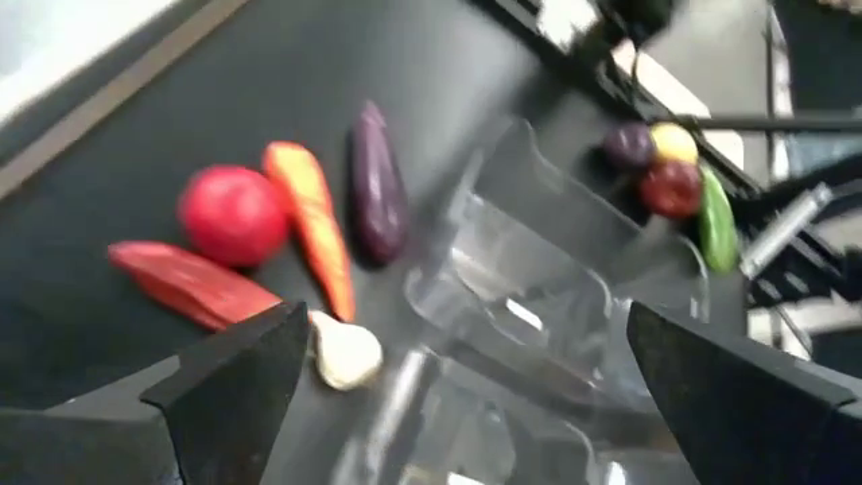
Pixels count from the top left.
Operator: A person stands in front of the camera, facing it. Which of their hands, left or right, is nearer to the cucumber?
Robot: left
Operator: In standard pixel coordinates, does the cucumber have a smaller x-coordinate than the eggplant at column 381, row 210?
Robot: no
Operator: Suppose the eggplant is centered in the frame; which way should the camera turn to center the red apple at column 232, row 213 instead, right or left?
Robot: left
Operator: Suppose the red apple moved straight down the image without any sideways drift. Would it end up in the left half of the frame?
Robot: yes
